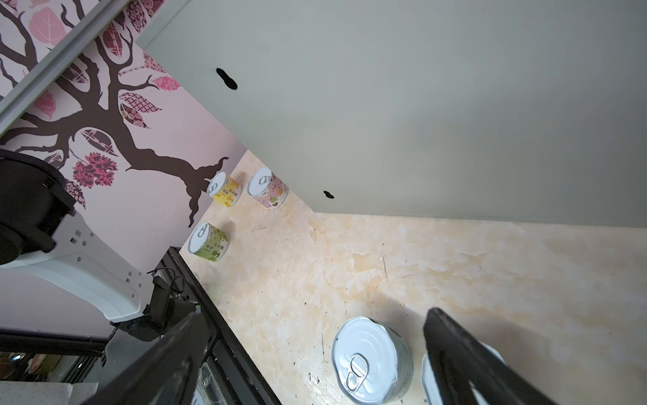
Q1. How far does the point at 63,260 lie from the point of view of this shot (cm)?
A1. 26.9 cm

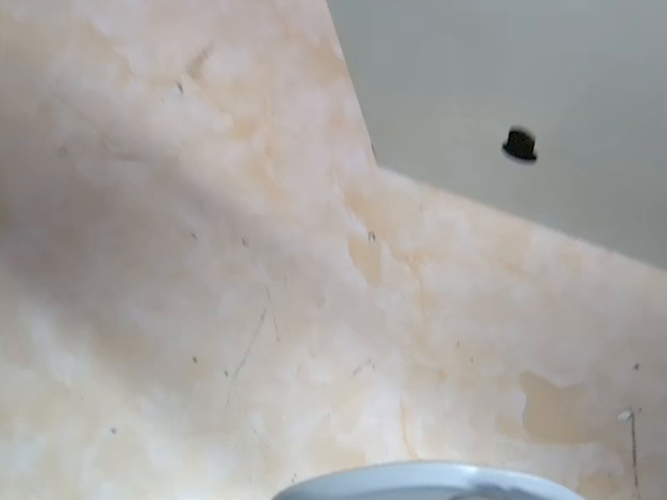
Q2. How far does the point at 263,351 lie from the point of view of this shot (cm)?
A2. 28.5 cm

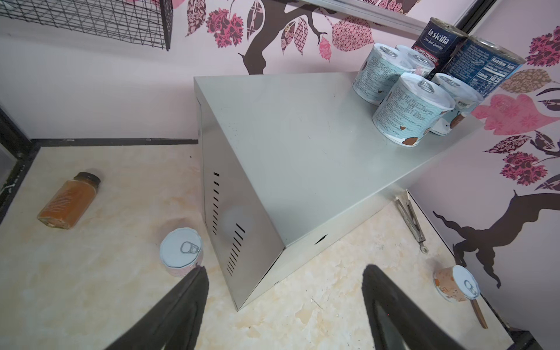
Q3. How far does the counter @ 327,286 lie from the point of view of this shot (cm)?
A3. 47.3 cm

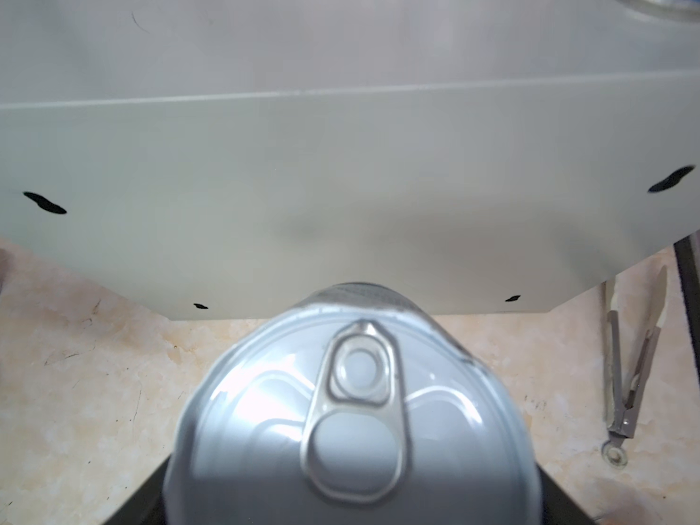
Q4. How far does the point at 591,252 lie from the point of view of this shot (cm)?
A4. 27.3 cm

